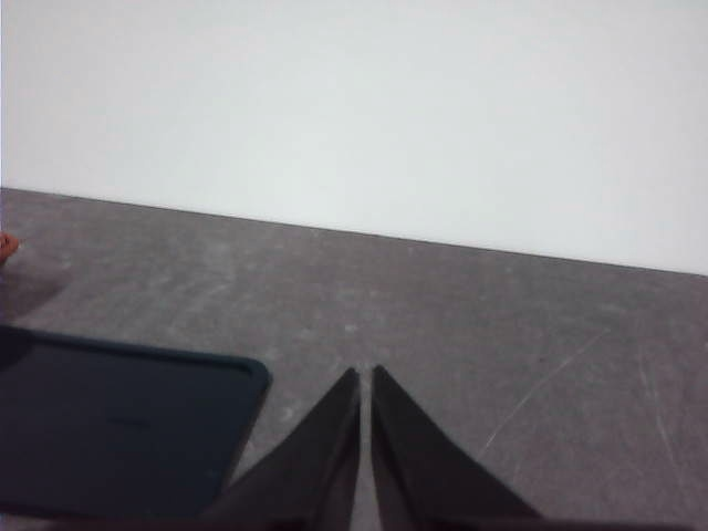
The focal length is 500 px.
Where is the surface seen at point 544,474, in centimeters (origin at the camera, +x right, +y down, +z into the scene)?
(12.5, 14.5, 34.5)

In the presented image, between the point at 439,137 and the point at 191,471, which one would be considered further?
the point at 439,137

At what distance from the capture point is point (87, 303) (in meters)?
0.49

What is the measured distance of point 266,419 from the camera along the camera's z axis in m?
0.37

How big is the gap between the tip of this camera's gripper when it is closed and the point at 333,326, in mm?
375

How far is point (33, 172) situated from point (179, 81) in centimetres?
28.2

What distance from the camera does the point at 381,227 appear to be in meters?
0.73

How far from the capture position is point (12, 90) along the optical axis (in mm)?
708

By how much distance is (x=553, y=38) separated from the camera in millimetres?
609

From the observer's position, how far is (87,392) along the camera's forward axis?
0.37 m

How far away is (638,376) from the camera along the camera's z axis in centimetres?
46.7

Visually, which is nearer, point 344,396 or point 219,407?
point 344,396

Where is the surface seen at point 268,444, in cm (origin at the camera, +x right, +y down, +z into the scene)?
(-6.5, 12.5, 34.6)

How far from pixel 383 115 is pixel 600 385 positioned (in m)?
0.42

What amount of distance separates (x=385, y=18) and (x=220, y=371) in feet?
1.54

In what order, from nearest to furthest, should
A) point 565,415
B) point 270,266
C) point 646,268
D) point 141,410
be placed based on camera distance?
point 141,410
point 565,415
point 270,266
point 646,268

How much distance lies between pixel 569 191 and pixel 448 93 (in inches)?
8.36

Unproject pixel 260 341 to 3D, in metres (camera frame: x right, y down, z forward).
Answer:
(-0.095, 0.071, 0.461)

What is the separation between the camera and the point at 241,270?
592mm

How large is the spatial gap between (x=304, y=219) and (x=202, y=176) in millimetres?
160

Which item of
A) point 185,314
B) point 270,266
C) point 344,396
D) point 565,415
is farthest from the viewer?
point 270,266

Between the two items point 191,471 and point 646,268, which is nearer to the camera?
point 191,471

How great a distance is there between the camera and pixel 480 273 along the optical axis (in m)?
0.65

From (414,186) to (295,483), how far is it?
2.127 ft

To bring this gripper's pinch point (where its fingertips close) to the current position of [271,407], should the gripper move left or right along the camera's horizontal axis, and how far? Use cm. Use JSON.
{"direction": "left", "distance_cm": 7.0}

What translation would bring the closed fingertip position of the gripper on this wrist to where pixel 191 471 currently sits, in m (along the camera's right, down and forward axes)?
(-0.108, 0.101, 0.192)

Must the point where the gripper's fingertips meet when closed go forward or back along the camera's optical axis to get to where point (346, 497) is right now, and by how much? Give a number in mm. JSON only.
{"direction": "back", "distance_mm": 26}
